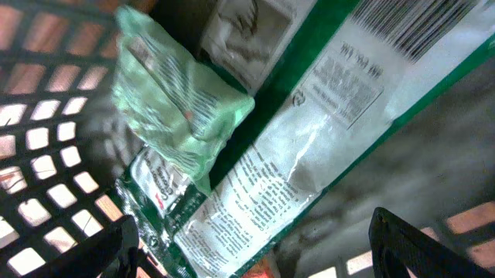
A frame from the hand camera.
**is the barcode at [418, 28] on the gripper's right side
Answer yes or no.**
yes

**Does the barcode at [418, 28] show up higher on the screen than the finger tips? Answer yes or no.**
yes

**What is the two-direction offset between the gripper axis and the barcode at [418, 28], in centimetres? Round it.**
right: 8; up: 7

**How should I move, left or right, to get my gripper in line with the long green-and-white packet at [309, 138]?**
right

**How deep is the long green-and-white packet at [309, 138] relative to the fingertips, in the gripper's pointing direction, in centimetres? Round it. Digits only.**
6

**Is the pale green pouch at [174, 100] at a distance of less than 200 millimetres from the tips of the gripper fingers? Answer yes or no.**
yes

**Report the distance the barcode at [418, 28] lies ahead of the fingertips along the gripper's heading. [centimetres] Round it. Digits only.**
5

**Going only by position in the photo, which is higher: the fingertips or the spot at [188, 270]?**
the fingertips

